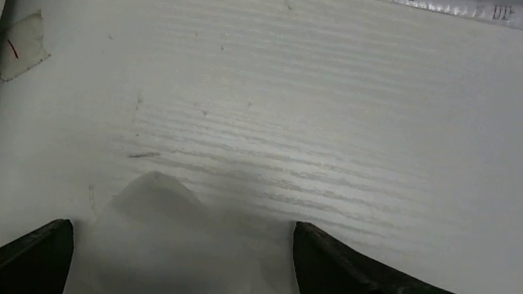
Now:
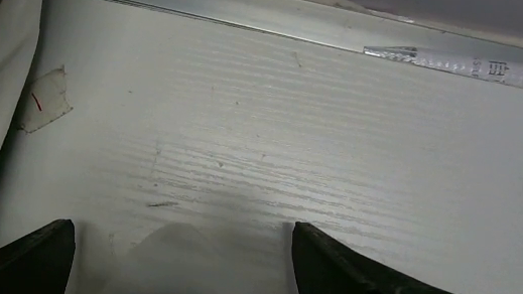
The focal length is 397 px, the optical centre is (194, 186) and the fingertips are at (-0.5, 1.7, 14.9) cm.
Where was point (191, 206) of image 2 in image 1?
[173, 157]
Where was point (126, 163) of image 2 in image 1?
[106, 113]
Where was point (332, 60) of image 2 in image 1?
[324, 2]
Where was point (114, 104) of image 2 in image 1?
[93, 50]
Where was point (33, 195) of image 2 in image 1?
[12, 146]
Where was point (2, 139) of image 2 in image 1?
out of view
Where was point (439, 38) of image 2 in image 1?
out of view
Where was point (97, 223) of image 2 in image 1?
[77, 175]
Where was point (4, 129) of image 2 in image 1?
out of view
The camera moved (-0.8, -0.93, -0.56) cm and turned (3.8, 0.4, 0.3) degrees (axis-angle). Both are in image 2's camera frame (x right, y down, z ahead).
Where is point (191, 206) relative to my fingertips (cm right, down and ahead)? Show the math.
Match in image 1: (173, 157)
Lens distortion: small
Without the rotation = (173, 157) rotated by (-3.8, -0.4, -0.3) degrees = (170, 183)
Shift in y = 183 − 206 = -23 px
Pixels from centre = 183 − 186 = -3 px
Depth = (focal length × move down − pixels from centre × move ahead) / shift = (397 × (-0.93) − (-3) × (-0.56)) / (-23) = (-369.21 − 1.68) / (-23) = -370.89 / (-23) = 16.1 cm
Right of the camera = (x − centre x) × depth / focal length = (191 − 194) × 16.1 / 397 = -0.1 cm
Down from the camera = (y − centre y) × depth / focal length = (206 − 186) × 16.1 / 397 = 0.8 cm
Offset = (right, down, depth) − fingertips = (-0.1, 0.8, 16.1) − (-0.5, 1.7, 14.9) = (0.4, -0.9, 1.2) cm
Between the fingers? maybe
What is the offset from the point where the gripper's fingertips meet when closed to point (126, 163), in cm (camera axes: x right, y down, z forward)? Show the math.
Match in image 1: (106, 113)
Lens distortion: small
Without the rotation = (106, 113) rotated by (-3.8, -0.4, -0.3) degrees = (104, 140)
Shift in y = 140 − 163 = -23 px
Pixels from centre = 140 − 186 = -46 px
Depth = (focal length × move down − pixels from centre × move ahead) / shift = (397 × (-0.93) − (-46) × (-0.56)) / (-23) = (-369.21 − 25.76) / (-23) = -394.97 / (-23) = 17.2 cm
Right of the camera = (x − centre x) × depth / focal length = (126 − 194) × 17.2 / 397 = -2.9 cm
Down from the camera = (y − centre y) × depth / focal length = (163 − 186) × 17.2 / 397 = -1.0 cm
Offset = (right, down, depth) − fingertips = (-2.9, -1.0, 17.2) − (-0.5, 1.7, 14.9) = (-2.4, -2.7, 2.3) cm
Between the fingers? no
